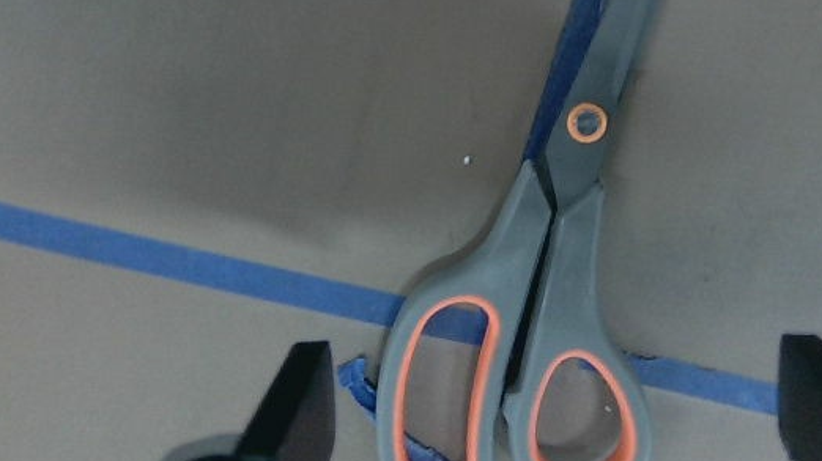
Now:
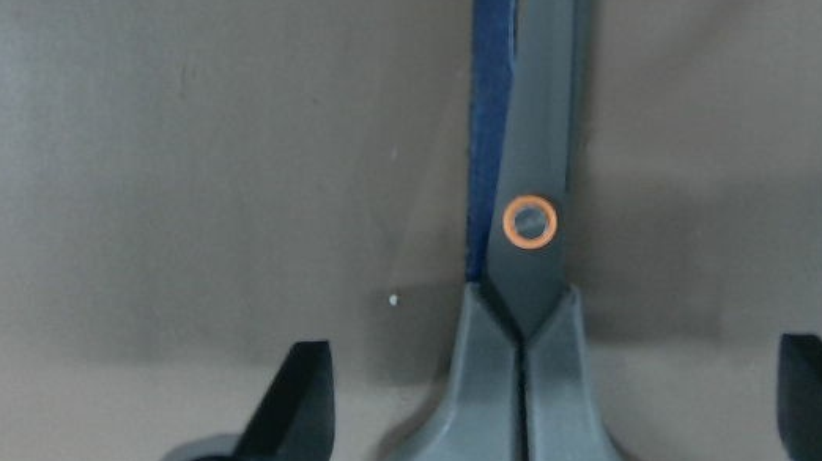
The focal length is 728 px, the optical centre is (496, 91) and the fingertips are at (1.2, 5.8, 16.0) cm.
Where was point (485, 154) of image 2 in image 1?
[563, 69]
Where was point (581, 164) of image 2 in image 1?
[632, 91]
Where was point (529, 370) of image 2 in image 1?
[555, 233]
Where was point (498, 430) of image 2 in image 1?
[521, 270]
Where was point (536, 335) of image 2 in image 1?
[567, 207]
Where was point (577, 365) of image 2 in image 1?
[590, 239]
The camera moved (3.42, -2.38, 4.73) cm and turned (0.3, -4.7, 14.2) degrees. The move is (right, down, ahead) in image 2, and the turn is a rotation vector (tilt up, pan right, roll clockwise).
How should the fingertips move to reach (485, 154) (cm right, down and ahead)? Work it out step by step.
In image 1: (563, 69)
Lens distortion: small
Without the rotation = (563, 69) rotated by (-0.3, 4.7, -14.2) degrees = (616, 49)
Shift in x = 616 - 485 = 131 px
Pixels from centre = 616 - 496 = 120 px
Depth = (focal length * move right - pixels from centre * move ahead) / shift = (728 * 3.42 - 120 * 4.73) / 131 = (2489.76 - 567.6) / 131 = 1922.16 / 131 = 14.7 cm
Right of the camera = (x - centre x) * depth / focal length = (485 - 496) * 14.7 / 728 = -0.2 cm
Down from the camera = (y - centre y) * depth / focal length = (154 - 91) * 14.7 / 728 = 1.3 cm
From the fingertips = (right, down, depth) - fingertips = (-0.2, 1.3, 14.7) - (1.2, 5.8, 16.0) = (-1.4, -4.5, -1.3) cm
Would closing now pinch that exact spot? no
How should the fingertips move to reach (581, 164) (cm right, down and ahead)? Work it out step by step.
In image 1: (632, 91)
Lens distortion: small
Without the rotation = (632, 91) rotated by (-0.3, 4.7, -14.2) degrees = (690, 53)
Shift in y = 53 - 164 = -111 px
Pixels from centre = 53 - 91 = -38 px
Depth = (focal length * move down - pixels from centre * move ahead) / shift = (728 * (-2.38) - (-38) * 4.73) / (-111) = (-1732.64 - (-179.74)) / (-111) = -1552.9 / (-111) = 14.0 cm
Right of the camera = (x - centre x) * depth / focal length = (581 - 496) * 14.0 / 728 = 1.6 cm
Down from the camera = (y - centre y) * depth / focal length = (164 - 91) * 14.0 / 728 = 1.4 cm
From the fingertips = (right, down, depth) - fingertips = (1.6, 1.4, 14.0) - (1.2, 5.8, 16.0) = (0.4, -4.4, -2.0) cm
Would closing now pinch that exact spot? no
